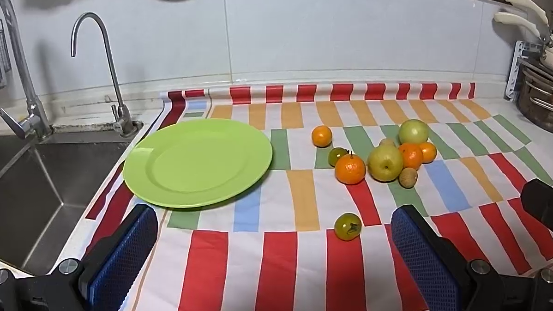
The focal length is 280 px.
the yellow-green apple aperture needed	2.0 in
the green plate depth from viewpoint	14.1 in
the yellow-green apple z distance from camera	13.5 in
